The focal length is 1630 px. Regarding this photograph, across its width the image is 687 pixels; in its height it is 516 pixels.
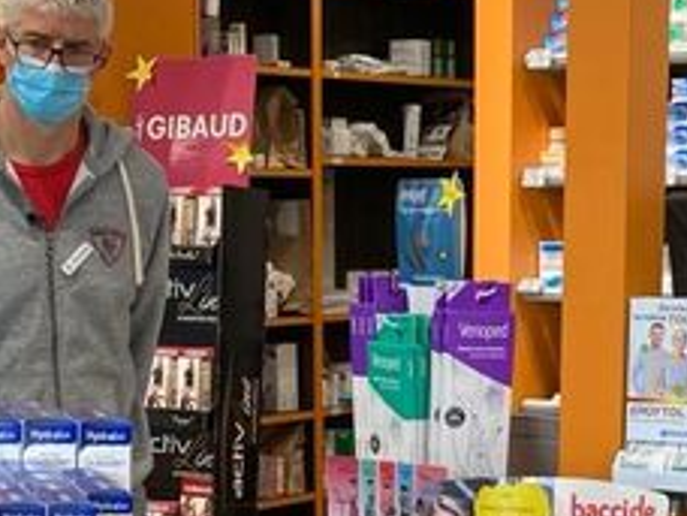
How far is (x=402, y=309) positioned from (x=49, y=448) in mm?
801

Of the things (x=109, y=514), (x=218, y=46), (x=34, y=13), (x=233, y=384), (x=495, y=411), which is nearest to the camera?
(x=109, y=514)

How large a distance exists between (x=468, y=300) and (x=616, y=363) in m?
0.34

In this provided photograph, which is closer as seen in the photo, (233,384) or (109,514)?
(109,514)

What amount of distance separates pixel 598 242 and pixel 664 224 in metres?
0.41

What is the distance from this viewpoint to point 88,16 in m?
3.13

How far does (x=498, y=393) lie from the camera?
2.43m

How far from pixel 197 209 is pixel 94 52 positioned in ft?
6.81

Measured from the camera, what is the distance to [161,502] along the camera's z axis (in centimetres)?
529

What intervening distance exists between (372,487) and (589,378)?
417mm

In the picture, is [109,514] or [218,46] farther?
[218,46]

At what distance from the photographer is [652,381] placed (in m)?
2.60

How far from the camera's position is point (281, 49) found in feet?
22.7

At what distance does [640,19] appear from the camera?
2647 millimetres

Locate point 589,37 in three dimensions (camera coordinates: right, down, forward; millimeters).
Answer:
(395, -354, 2649)

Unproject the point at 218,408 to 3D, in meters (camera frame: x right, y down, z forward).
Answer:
(-0.40, 0.48, 5.21)

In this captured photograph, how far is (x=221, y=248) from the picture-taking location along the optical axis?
5192 mm

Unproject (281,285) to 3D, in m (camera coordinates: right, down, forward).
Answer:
(-0.25, 0.11, 6.49)

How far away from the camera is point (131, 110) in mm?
5732

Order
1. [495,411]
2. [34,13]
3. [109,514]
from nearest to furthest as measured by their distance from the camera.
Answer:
[109,514] < [495,411] < [34,13]

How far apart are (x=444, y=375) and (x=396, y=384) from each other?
8 cm

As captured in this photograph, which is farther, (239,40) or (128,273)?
(239,40)

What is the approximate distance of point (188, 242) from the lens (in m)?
5.23
